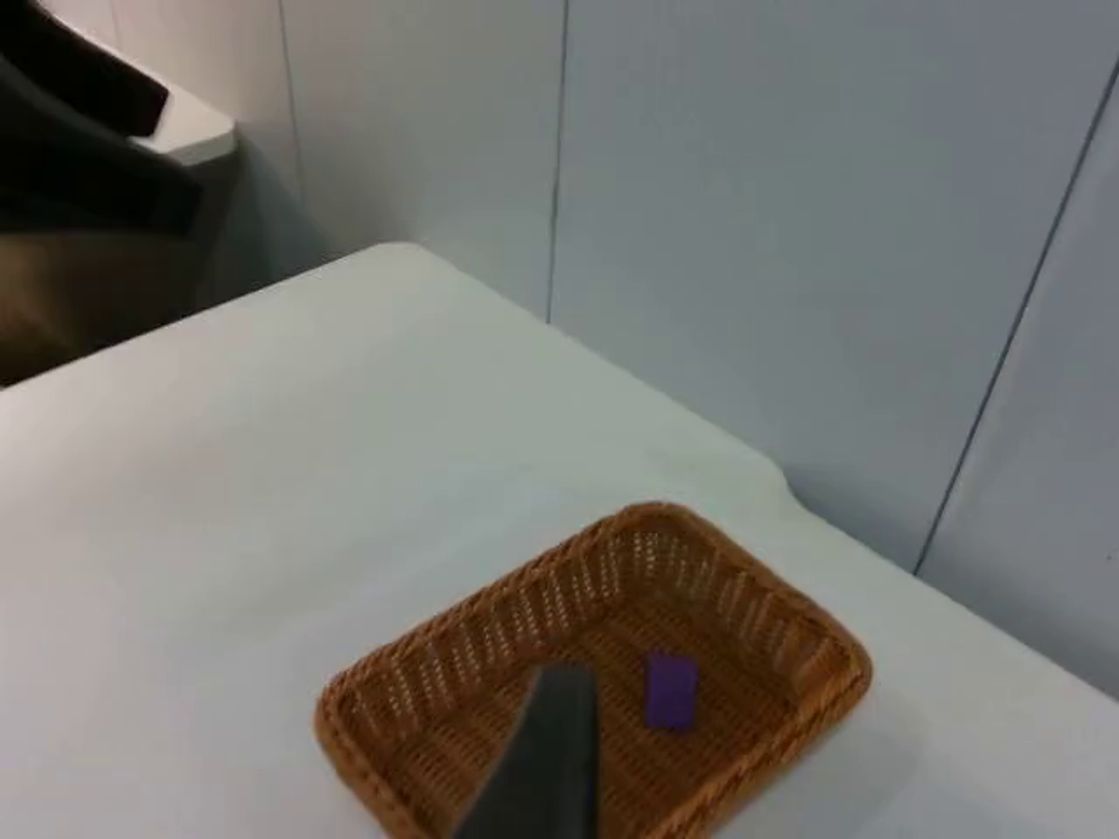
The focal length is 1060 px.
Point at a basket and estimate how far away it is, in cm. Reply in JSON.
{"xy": [439, 672], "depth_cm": 64.5}
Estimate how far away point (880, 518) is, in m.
0.836
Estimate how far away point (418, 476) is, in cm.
83.7
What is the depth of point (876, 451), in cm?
81.0
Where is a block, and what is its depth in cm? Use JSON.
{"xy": [668, 691], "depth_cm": 65.6}
